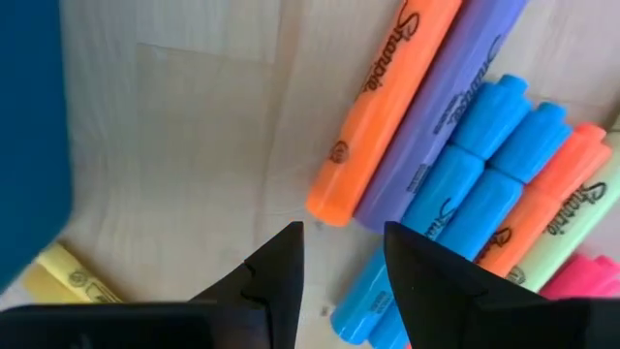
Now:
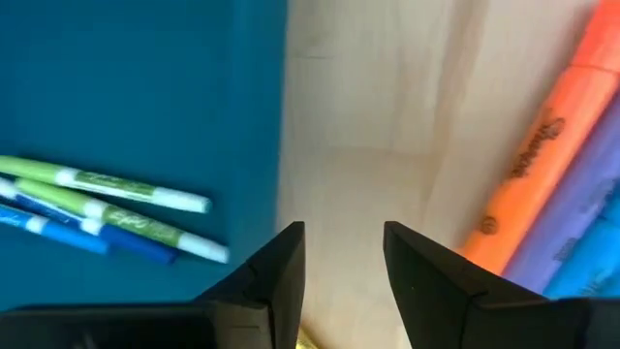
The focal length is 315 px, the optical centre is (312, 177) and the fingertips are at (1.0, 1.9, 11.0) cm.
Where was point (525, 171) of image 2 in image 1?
[380, 81]
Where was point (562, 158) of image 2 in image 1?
[418, 65]
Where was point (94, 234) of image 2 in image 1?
out of view
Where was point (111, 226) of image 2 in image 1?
out of view
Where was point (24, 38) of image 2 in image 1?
out of view
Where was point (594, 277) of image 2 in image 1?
[442, 208]
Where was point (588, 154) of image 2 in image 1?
[445, 59]
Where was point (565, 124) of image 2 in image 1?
[420, 20]
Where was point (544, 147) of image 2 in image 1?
[400, 51]
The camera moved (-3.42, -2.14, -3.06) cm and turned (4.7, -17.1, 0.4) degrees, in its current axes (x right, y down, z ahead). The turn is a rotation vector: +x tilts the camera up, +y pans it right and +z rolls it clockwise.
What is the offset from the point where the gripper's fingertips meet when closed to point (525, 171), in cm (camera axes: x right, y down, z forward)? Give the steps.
Match in image 1: (380, 81)
Lens distortion: small
Without the rotation = (380, 81) rotated by (-4.7, 17.1, -0.4) degrees = (485, 98)
Disparity in y = 98 − 171 = -73 px
Pixels from centre = 98 − 177 = -79 px
Depth = (focal length × move down − pixels from centre × move ahead) / disparity = (315 × (-2.14) − (-79) × (-3.06)) / (-73) = (-674.1 − 241.74) / (-73) = -915.84 / (-73) = 12.5 cm
Right of the camera ≈ 8.6 cm
Down from the camera ≈ -0.3 cm
Offset = (right, down, depth) − fingertips = (8.6, -0.3, 12.5) − (1.0, 1.9, 11.0) = (7.6, -2.2, 1.5) cm
If I closed now, would that point be between the fingertips? no
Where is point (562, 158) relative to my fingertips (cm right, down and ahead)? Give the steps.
Match in image 1: (418, 65)
Lens distortion: small
Without the rotation = (418, 65) rotated by (-4.7, 17.1, -0.4) degrees = (532, 77)
Disparity in y = 77 − 158 = -81 px
Pixels from centre = 77 − 177 = -100 px
Depth = (focal length × move down − pixels from centre × move ahead) / disparity = (315 × (-2.14) − (-100) × (-3.06)) / (-81) = (-674.1 − 306) / (-81) = -980.1 / (-81) = 12.1 cm
Right of the camera = (x − centre x) × depth / focal length = (562 − 312) × 12.1 / 315 = 9.6 cm
Down from the camera = (y − centre y) × depth / focal length = (158 − 177) × 12.1 / 315 = -0.7 cm
Offset = (right, down, depth) − fingertips = (9.6, -0.7, 12.1) − (1.0, 1.9, 11.0) = (8.6, -2.6, 1.1) cm
If I closed now, would that point be between the fingertips? no
